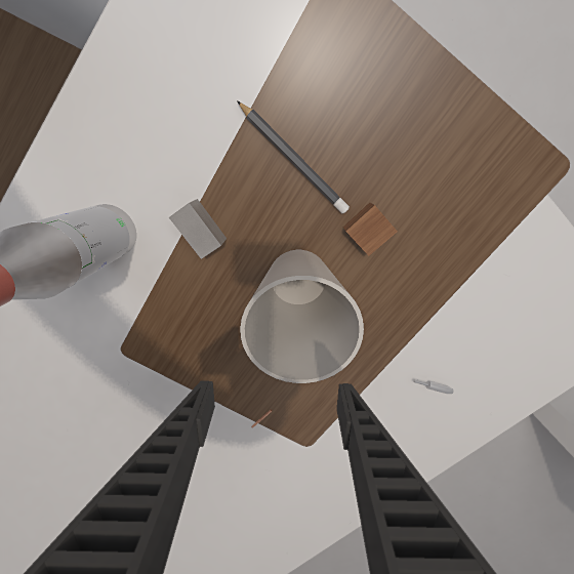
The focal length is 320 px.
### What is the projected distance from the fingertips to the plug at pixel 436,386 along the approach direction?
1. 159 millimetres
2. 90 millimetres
1. 159 millimetres

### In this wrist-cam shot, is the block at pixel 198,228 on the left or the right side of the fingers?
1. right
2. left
2. left

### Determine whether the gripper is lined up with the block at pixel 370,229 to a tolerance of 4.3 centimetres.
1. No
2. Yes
1. No

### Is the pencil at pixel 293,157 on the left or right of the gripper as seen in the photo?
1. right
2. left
1. right

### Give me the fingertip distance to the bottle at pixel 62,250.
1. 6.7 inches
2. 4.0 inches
1. 6.7 inches

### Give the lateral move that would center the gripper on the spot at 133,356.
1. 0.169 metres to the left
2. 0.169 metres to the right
1. 0.169 metres to the left

